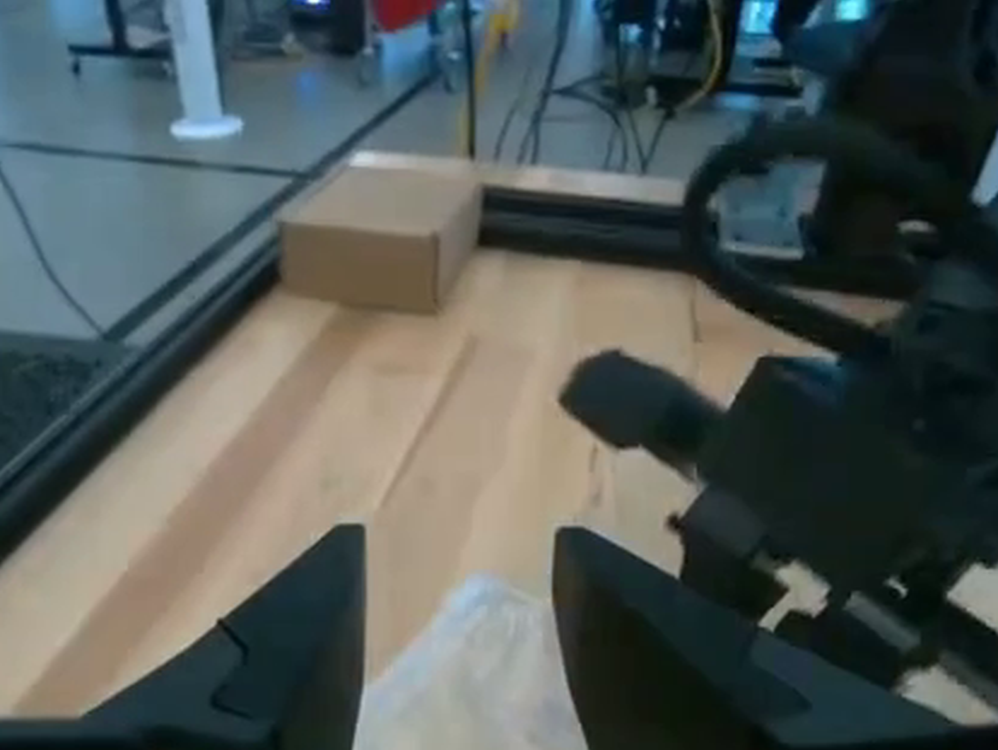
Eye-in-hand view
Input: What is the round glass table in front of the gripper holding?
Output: The table isn't round or glass; it has a wooden top with straight edges, and a box sits at its far corner.
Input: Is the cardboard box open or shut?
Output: The cardboard box is shut.
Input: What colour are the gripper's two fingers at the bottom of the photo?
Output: Black or dark grey
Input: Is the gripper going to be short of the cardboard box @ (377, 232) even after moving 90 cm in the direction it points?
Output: No
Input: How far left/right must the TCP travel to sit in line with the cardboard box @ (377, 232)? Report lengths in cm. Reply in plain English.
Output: That's 2.2 cm left.
